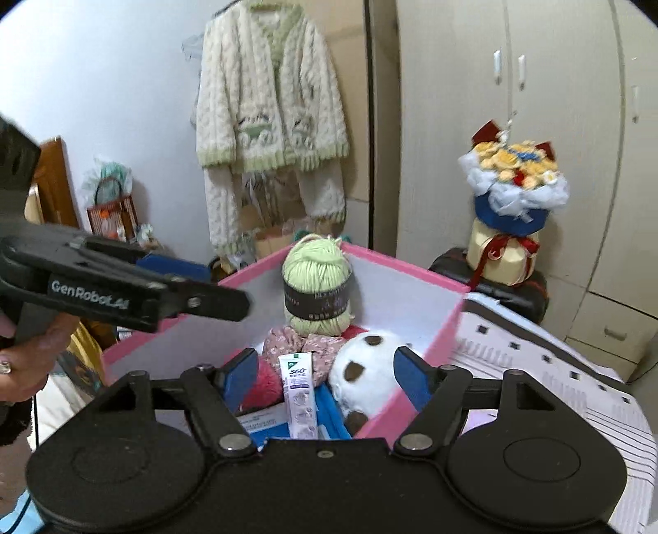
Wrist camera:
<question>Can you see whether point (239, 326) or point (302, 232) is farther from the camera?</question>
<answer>Point (302, 232).</answer>
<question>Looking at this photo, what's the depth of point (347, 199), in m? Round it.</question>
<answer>1.28 m.</answer>
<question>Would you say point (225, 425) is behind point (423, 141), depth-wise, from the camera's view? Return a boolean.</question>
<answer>False</answer>
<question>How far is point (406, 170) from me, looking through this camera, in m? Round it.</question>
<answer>0.94 m.</answer>
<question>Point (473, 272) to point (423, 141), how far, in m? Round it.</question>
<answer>0.44 m.</answer>
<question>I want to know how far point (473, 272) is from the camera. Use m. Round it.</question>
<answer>0.75 m.</answer>
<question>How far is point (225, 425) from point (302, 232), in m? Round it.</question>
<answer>1.14 m.</answer>
